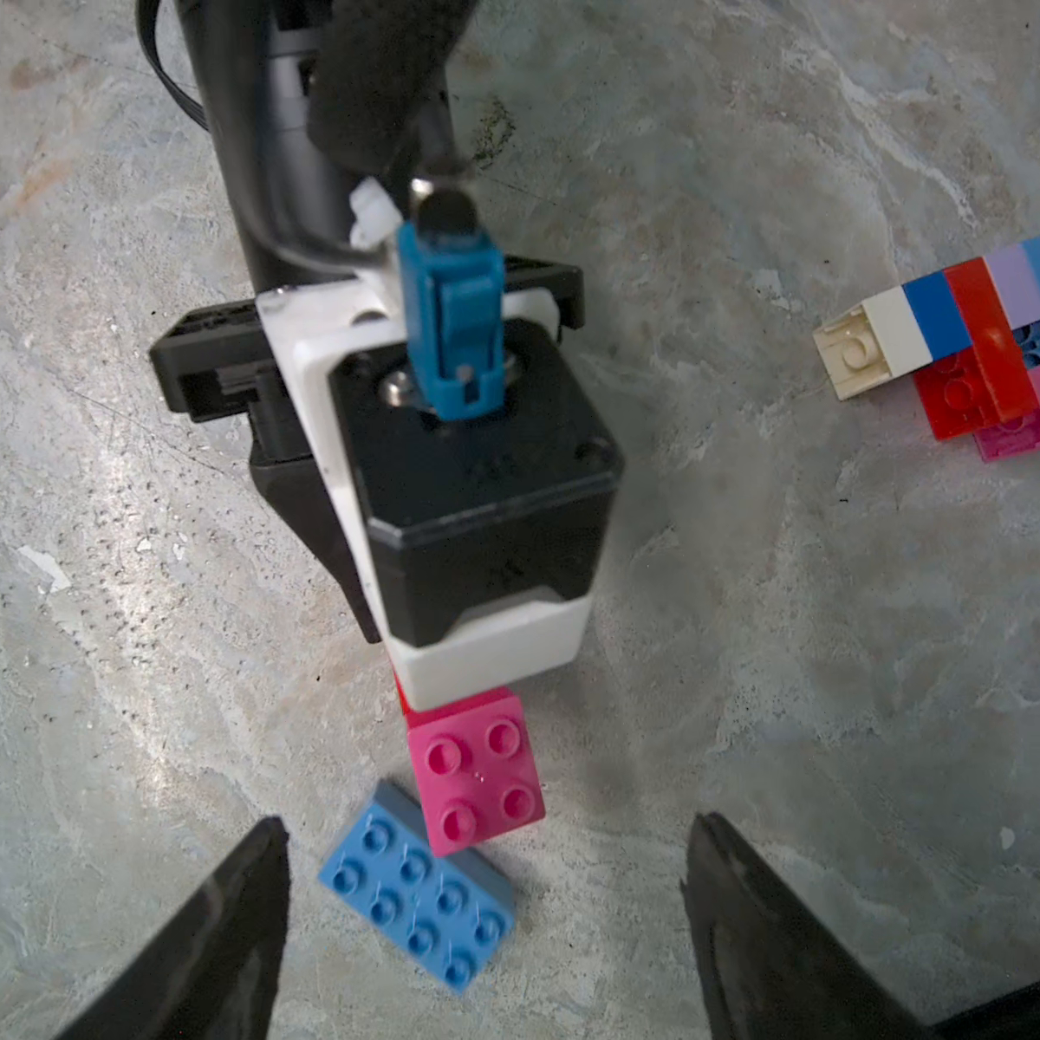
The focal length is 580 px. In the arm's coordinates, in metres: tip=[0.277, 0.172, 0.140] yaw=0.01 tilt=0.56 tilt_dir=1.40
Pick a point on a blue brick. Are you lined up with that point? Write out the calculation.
Blue brick: at (441, 904)
Spot straight below the gripper: (457, 743)
Error right in the image ≈ 0.000 m
Error up in the image ≈ -0.072 m
Image right, in the arm's axes = (cos(yaw), sin(yaw)) = (cos(0.01), sin(0.01)) = (1.000, 0.010)
Image up, in the arm's axes = (-sin(yaw), cos(yaw)) = (-0.010, 1.000)
Move = error right × image right + error up × image up = 0.000 × (1.000, 0.010) + (-0.072) × (-0.010, 1.000) = (0.001, -0.072) m
Goal = tip + move = (0.277, 0.172) + (0.001, -0.072) = (0.278, 0.100) m
Length of the move = √(0.001² + (-0.072)²) = 0.072 m
Lined up (within 0.02 m)? 0.072 ≥ 0.02, so no
